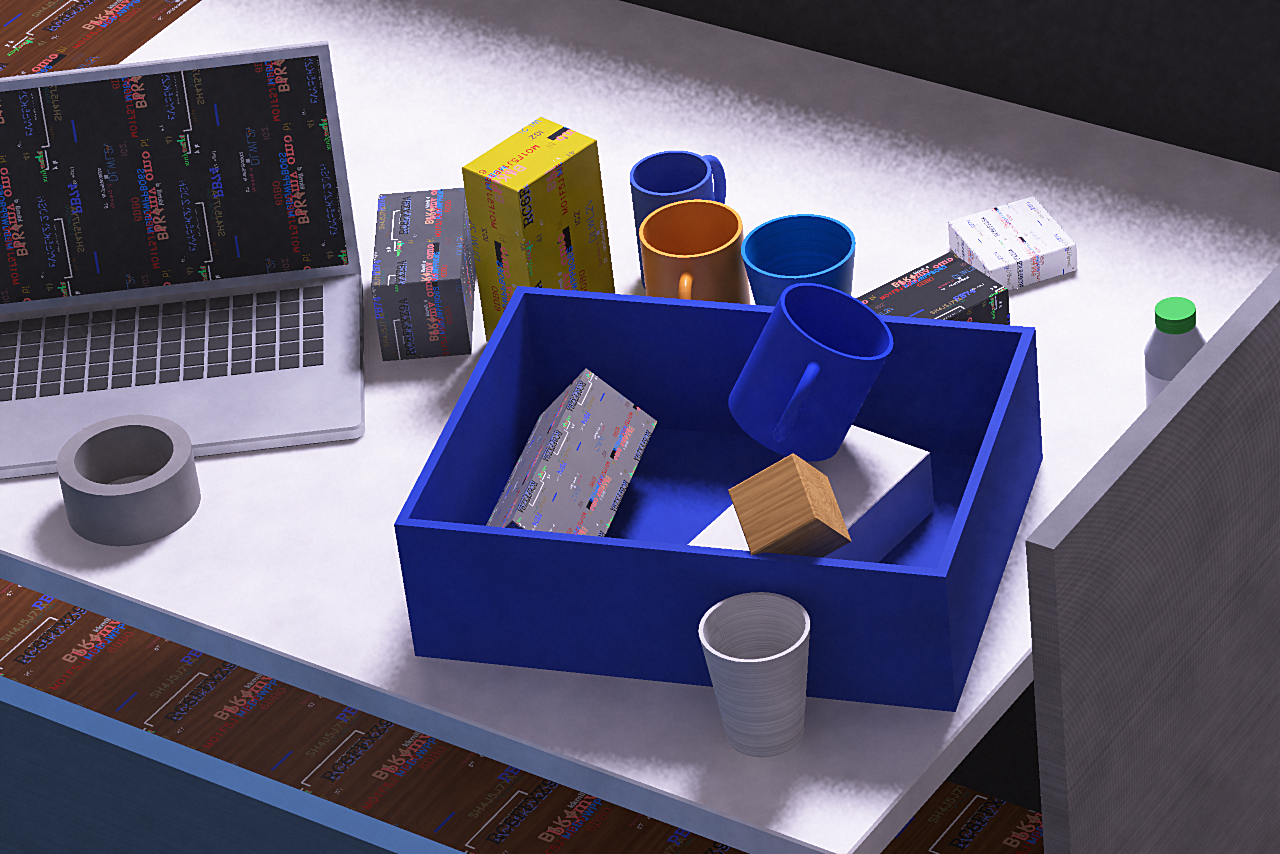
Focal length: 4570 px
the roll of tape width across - 0.10 m
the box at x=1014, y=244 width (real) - 0.08 m
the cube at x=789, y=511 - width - 0.07 m
